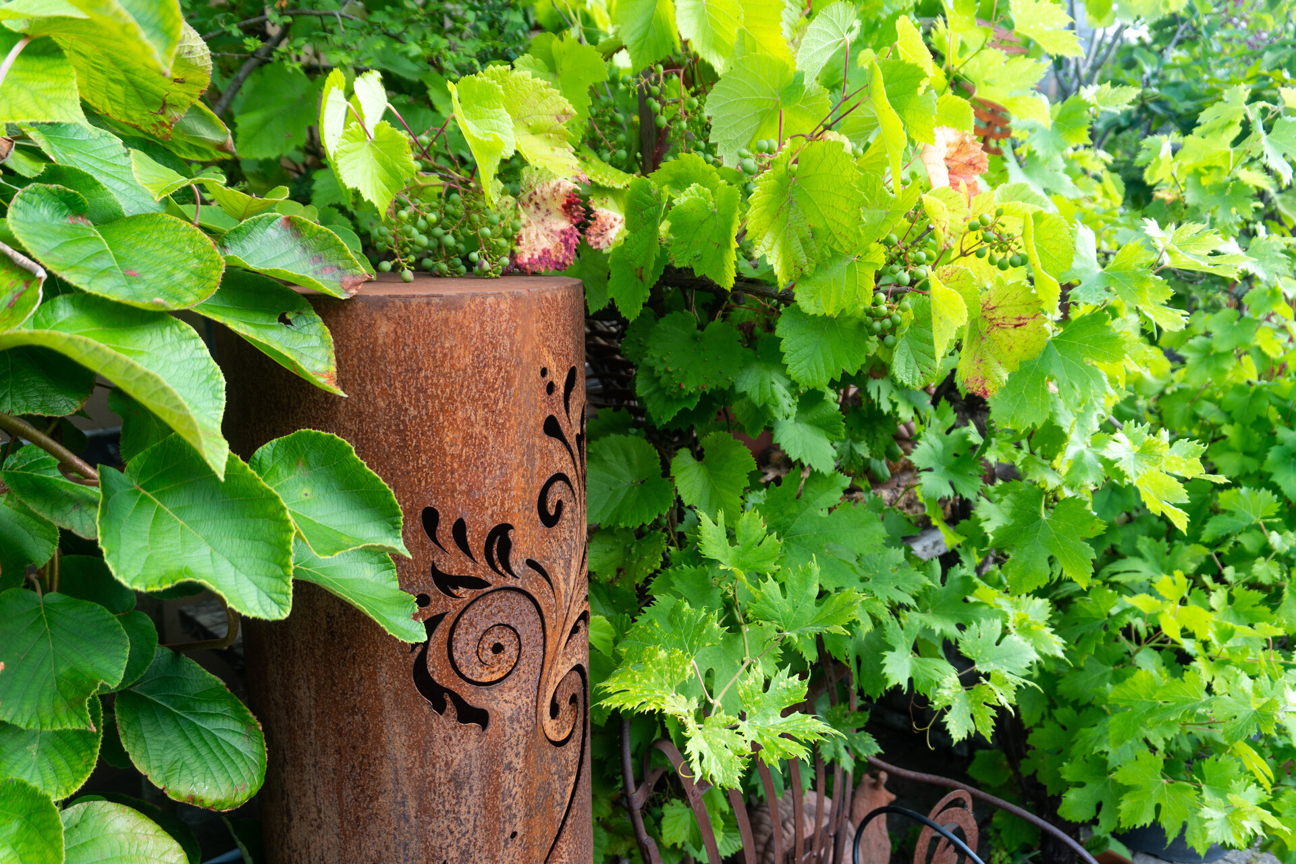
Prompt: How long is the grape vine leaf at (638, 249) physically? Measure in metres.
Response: Tip to tip, the grape vine leaf at (638, 249) measures about 0.133 m.

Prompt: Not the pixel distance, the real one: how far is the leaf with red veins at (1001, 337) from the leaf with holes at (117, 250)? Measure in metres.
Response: The 3D distance between the leaf with red veins at (1001, 337) and the leaf with holes at (117, 250) comes to 0.737 m.

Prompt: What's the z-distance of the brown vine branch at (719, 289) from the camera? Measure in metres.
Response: By my estimate, the brown vine branch at (719, 289) is 1.044 m from the camera.

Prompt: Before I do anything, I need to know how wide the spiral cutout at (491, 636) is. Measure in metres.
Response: The spiral cutout at (491, 636) is approximately 0.085 m in width.

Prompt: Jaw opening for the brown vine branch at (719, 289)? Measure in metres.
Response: Side to side, the width of the brown vine branch at (719, 289) is about 0.011 m.

